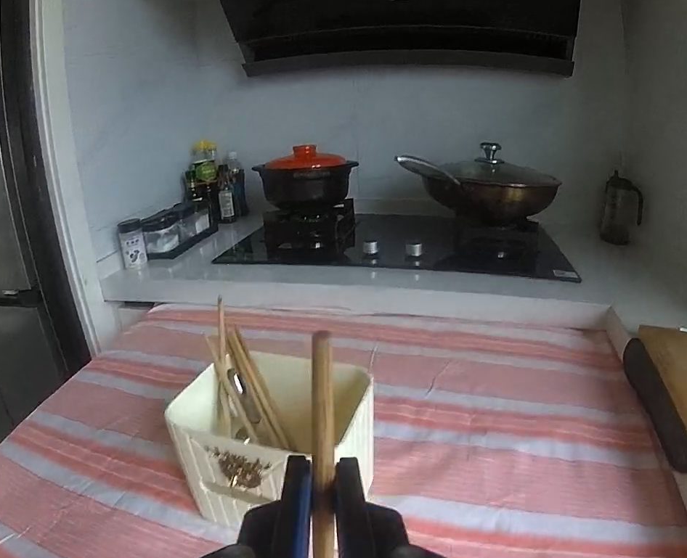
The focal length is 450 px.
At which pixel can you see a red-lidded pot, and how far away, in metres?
[306, 175], 0.971 metres

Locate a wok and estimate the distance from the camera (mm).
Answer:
(480,186), 835 mm

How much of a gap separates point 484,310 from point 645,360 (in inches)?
11.46

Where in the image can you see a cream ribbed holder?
(303,395)

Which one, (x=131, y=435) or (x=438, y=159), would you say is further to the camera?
(x=438, y=159)

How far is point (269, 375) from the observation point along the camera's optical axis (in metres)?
0.433

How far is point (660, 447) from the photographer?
1.372 feet

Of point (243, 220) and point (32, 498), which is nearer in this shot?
point (32, 498)

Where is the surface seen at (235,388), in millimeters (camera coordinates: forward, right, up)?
(417, -105, -106)

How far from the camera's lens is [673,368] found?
0.449 metres

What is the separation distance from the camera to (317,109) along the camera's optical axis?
124.0 cm

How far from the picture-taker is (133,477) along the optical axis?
42.0cm

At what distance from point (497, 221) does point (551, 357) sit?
35.6 centimetres

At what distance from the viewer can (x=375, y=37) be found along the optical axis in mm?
1031

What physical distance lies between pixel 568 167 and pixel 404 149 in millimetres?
469

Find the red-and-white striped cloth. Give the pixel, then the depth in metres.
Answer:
(509,429), 0.477 metres

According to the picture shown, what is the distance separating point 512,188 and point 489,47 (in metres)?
0.450

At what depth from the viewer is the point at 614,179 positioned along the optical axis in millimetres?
996

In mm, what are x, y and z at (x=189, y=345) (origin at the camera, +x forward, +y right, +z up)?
(703, -254, -106)

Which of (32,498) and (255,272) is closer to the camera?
(32,498)

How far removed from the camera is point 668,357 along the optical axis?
1.555 ft
